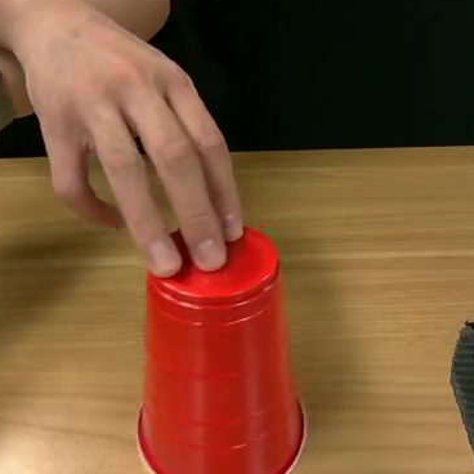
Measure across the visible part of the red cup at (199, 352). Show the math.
Physical span ≈ 6.9 cm
Edge pixels: (147, 352), (289, 352)
Apparent span = 289 - 147 = 142 px
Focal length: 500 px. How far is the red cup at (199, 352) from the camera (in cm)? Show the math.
Depth = focal length · physical span / apparent span = 500 · 6.9 / 142 = 24.3 cm
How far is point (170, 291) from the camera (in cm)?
21.9
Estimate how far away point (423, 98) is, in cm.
82.2
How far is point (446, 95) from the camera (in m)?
0.82
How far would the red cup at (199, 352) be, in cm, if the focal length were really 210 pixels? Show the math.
Depth = focal length · physical span / apparent span = 210 · 6.9 / 142 = 10.2 cm
